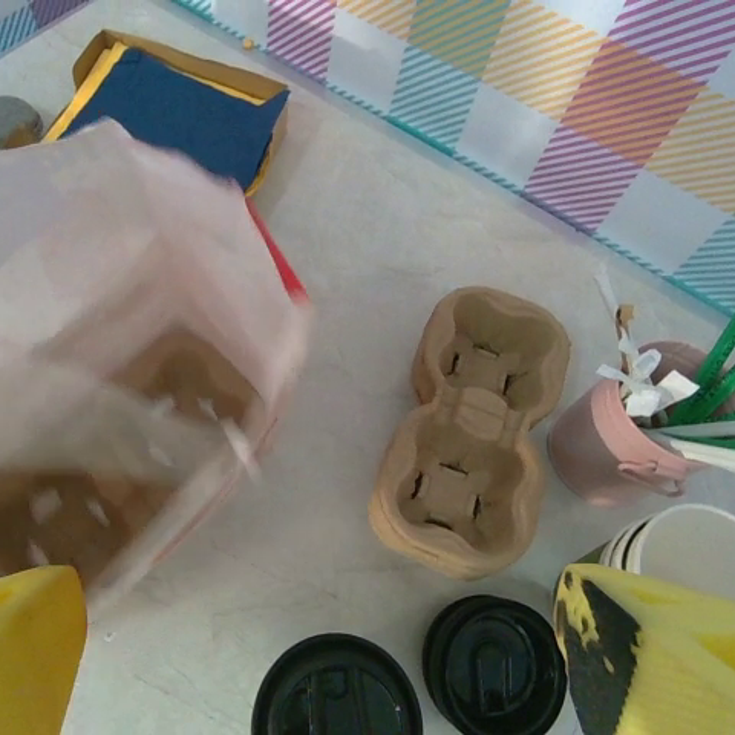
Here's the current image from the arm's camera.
[request] With a dark bar growing down from the image's top, would the brown cup carrier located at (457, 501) stay uncovered longer than the lid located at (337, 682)?
[reply] no
[request] From the camera's view, which of left or right makes the statement 'the brown cup carrier lies to the ___ of the lid' true?
[reply] right
[request] If this photo were flipped upside down, would the brown cup carrier appear below the lid?
[reply] yes
[request] From the camera's view, which side of the lid faces away from the brown cup carrier, right or left, so a sideways reach there won't hit the brown cup carrier?
[reply] left
